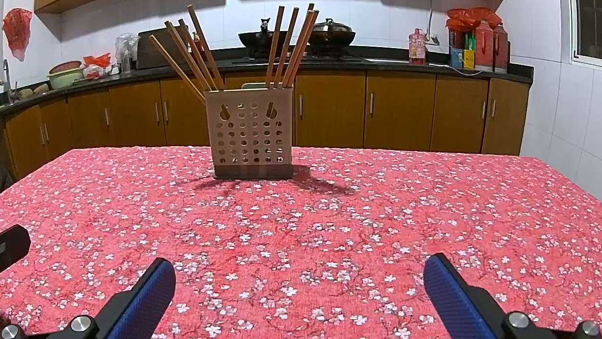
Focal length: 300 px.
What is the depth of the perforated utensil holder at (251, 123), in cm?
45.9
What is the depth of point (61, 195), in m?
0.394
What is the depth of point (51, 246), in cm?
27.2
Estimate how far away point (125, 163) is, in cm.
53.1
